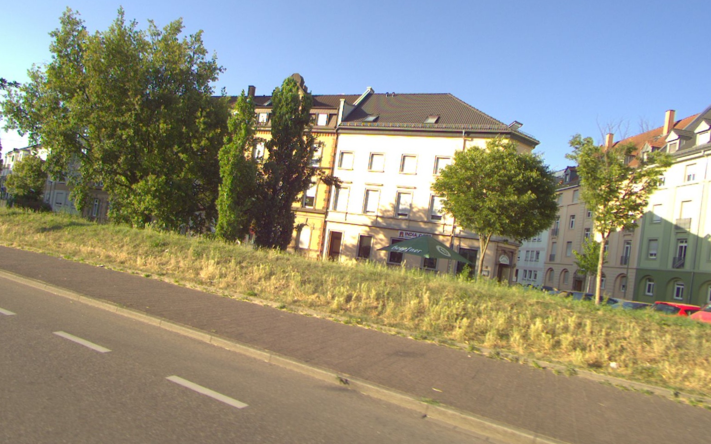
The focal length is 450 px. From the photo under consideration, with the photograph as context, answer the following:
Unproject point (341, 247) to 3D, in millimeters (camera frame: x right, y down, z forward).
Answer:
(-1159, 1991, 36868)

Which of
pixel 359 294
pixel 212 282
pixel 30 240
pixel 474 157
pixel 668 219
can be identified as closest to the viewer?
pixel 359 294

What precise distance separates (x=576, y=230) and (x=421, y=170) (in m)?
31.5

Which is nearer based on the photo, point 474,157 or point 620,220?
point 620,220

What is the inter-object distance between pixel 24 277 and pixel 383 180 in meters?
29.6

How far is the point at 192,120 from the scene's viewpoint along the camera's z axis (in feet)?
74.6

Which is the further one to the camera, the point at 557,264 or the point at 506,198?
the point at 557,264

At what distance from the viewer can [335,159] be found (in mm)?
37919

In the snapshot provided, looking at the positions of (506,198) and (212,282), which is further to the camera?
(506,198)

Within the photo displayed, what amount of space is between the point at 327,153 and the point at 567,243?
3666 cm

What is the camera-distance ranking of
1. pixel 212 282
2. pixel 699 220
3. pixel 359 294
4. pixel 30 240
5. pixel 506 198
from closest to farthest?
pixel 359 294
pixel 212 282
pixel 30 240
pixel 506 198
pixel 699 220

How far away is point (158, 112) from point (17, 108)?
806 cm

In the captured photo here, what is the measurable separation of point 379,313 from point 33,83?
81.4ft

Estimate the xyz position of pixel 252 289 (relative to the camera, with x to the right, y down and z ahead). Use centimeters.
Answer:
(-230, 144, 991)

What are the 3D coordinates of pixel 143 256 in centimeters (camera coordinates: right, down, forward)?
(-582, 90, 1209)

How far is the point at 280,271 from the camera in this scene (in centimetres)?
1075

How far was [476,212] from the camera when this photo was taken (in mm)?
21211

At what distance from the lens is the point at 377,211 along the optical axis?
1424 inches

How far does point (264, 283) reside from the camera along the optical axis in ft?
33.1

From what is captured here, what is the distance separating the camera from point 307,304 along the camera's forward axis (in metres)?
9.05

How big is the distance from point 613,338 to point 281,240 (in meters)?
18.6

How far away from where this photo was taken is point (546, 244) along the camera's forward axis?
2511 inches

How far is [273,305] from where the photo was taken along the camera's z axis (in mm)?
9061
